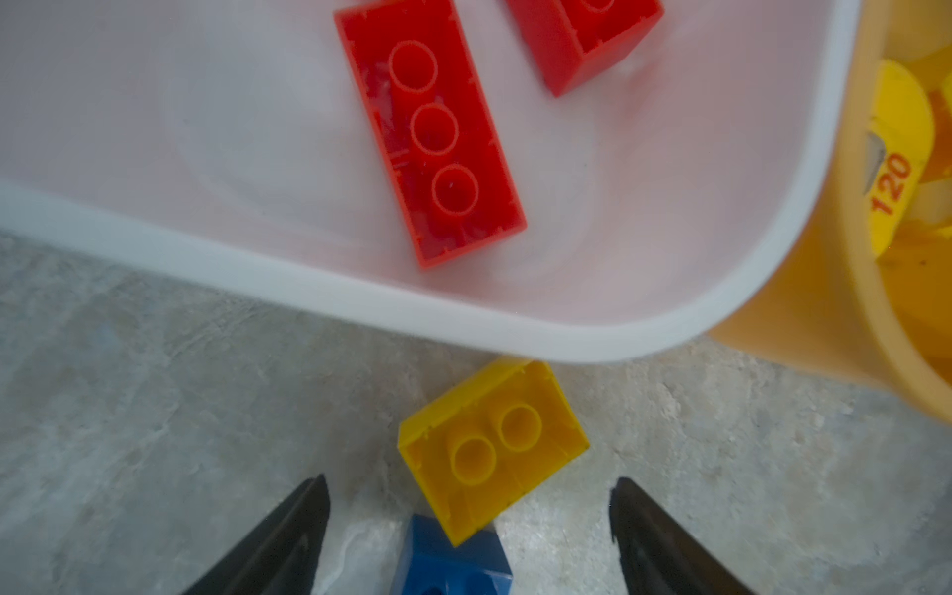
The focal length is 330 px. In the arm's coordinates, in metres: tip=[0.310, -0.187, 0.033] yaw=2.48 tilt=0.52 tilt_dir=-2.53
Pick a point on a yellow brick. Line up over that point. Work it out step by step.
Yellow brick: pixel (492, 447)
Going straight down, the gripper lands at: (465, 494)
Gap right in the image ≈ 0.007 m
Gap up in the image ≈ 0.012 m
Image right, in the arm's axes = (cos(yaw), sin(yaw)) = (cos(2.48), sin(2.48)) = (-0.789, 0.614)
Image up, in the arm's axes = (-sin(yaw), cos(yaw)) = (-0.614, -0.789)
Move = gap right · image right + gap up · image up = 0.007 · (-0.789, 0.614) + 0.012 · (-0.614, -0.789) = (-0.013, -0.005) m
New position = tip + move = (0.310, -0.187) + (-0.013, -0.005) = (0.297, -0.192) m
Distance to move = √((-0.013)² + (-0.005)²) = 0.014 m
Already lined up (within 0.02 m)? 0.014 < 0.02, so yes
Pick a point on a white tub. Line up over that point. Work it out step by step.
White tub: pixel (464, 330)
Going straight down, the gripper lands at: (465, 494)
Gap right in the image ≈ -0.009 m
Gap up in the image ≈ 0.045 m
Image right, in the arm's axes = (cos(yaw), sin(yaw)) = (cos(2.48), sin(2.48)) = (-0.789, 0.614)
Image up, in the arm's axes = (-sin(yaw), cos(yaw)) = (-0.614, -0.789)
Move = gap right · image right + gap up · image up = -0.009 · (-0.789, 0.614) + 0.045 · (-0.614, -0.789) = (-0.021, -0.041) m
New position = tip + move = (0.310, -0.187) + (-0.021, -0.041) = (0.289, -0.228) m
Distance to move = √((-0.021)² + (-0.041)²) = 0.046 m
Already lined up (within 0.02 m)? 0.046 ≥ 0.02, so no
